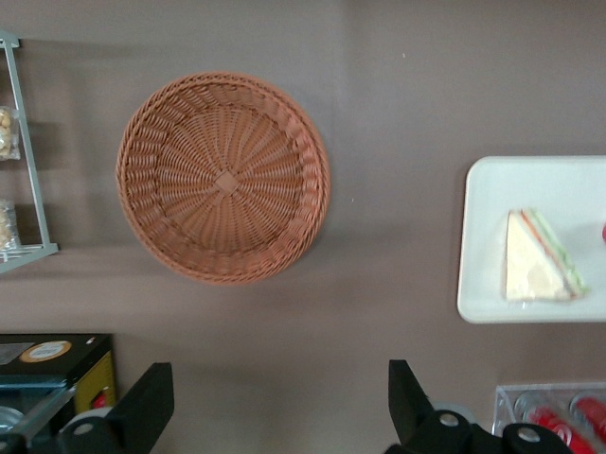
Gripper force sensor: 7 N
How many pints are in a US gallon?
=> There are 8 pints in a US gallon.
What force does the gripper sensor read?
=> The gripper force sensor reads 7 N.
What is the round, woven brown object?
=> It is a wicker basket.
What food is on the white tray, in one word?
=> Sandwich
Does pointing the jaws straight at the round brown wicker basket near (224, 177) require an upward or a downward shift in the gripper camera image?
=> up
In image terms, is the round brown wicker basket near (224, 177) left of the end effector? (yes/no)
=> yes
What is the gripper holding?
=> Nothing
